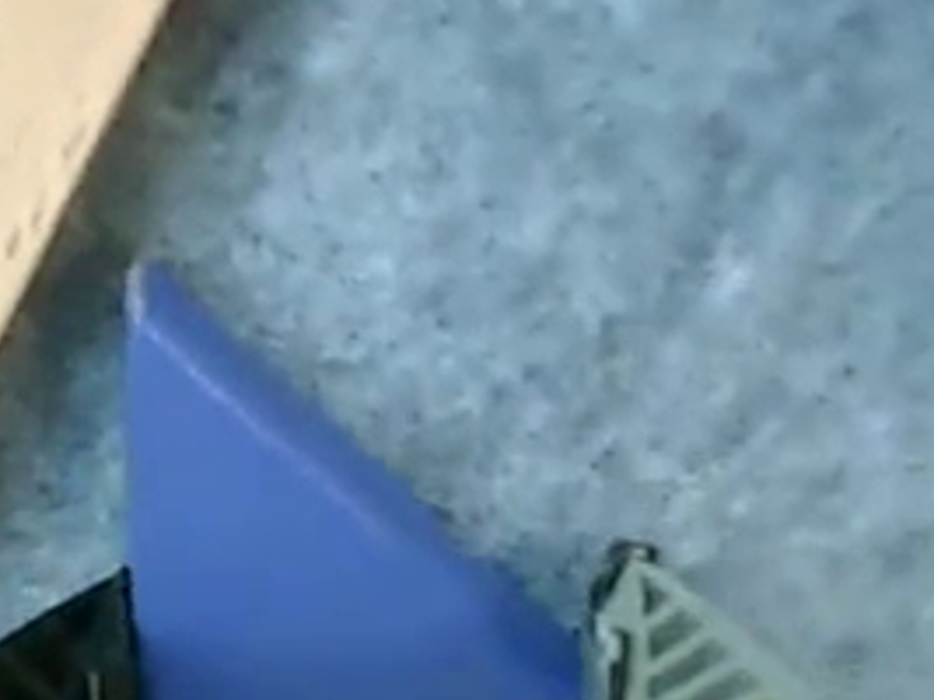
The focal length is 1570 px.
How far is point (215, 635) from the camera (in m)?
0.113
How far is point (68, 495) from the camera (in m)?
0.116
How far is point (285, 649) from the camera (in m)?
0.113
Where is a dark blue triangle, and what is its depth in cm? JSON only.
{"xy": [348, 677], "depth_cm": 11.4}
